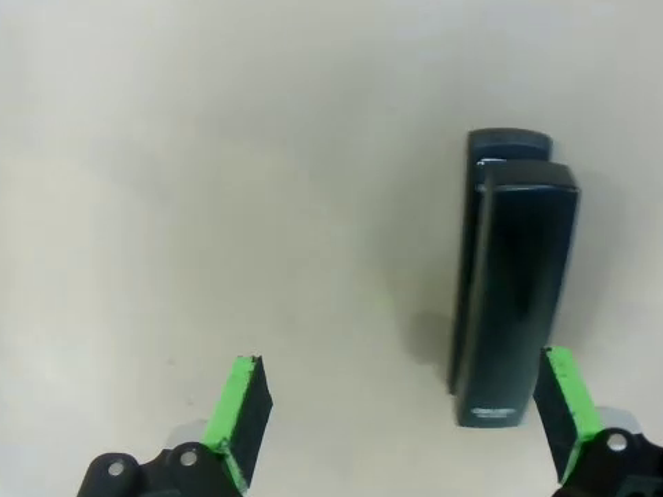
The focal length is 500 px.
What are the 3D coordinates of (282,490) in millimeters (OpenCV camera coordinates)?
(-31, 142, 267)

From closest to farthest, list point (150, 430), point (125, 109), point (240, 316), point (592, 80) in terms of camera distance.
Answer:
point (592, 80), point (125, 109), point (240, 316), point (150, 430)

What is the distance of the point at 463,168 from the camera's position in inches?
7.45

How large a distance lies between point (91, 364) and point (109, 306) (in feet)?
0.149

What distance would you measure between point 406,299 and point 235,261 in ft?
0.255

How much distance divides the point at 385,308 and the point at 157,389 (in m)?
0.135

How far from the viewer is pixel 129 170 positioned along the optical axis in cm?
21.3

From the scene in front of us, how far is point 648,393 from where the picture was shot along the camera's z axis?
8.33 inches

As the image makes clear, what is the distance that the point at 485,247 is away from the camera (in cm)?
14.6

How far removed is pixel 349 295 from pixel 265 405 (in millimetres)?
83

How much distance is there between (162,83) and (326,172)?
0.266ft

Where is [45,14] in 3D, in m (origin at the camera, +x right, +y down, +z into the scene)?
(-0.141, -0.110, 0.194)

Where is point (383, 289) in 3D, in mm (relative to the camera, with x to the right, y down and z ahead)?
(22, 18, 213)

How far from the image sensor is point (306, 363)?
232mm

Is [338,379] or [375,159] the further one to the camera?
[338,379]

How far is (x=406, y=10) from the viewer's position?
0.564ft

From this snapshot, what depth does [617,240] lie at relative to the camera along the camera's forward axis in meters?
0.188

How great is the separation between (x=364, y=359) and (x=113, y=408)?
157mm

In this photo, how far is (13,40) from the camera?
7.90 inches

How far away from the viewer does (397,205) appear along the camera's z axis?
7.83 inches

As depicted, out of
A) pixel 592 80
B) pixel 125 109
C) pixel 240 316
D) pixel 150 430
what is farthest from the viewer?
pixel 150 430

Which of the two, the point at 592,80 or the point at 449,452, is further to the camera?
the point at 449,452

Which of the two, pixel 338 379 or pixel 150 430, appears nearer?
pixel 338 379
